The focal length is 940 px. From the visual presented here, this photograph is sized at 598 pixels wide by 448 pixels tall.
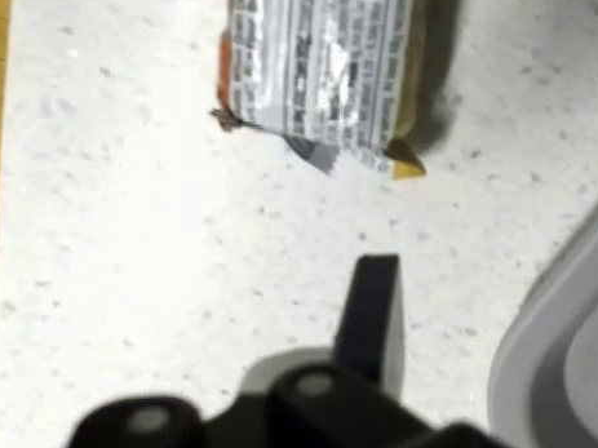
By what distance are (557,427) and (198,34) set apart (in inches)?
5.61

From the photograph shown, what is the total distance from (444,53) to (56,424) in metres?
0.180

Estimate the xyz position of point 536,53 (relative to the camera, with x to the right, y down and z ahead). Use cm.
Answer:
(5.4, -3.9, 20.7)

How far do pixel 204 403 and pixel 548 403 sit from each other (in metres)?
0.105

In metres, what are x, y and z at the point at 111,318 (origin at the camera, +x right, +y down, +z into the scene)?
(-0.052, 0.027, 0.286)

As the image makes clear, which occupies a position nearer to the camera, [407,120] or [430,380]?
[407,120]

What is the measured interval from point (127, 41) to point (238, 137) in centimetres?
3.4

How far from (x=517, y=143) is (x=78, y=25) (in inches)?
4.20

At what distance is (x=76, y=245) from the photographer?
27.3cm

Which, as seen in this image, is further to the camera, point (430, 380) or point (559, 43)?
point (430, 380)

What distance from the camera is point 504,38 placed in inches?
8.15

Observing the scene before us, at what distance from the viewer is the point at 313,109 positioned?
7.78 inches

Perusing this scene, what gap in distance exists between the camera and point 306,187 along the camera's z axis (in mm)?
243

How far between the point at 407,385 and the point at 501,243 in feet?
0.191

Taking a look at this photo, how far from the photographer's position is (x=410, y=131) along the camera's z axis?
0.677 feet

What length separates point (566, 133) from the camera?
0.710 feet

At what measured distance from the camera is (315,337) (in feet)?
0.893

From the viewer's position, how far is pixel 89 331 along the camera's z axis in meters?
0.290

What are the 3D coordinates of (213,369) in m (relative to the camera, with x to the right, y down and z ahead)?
(-0.024, 0.043, 0.288)

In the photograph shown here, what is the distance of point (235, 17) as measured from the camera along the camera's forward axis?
192 millimetres

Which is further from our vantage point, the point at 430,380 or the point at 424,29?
the point at 430,380
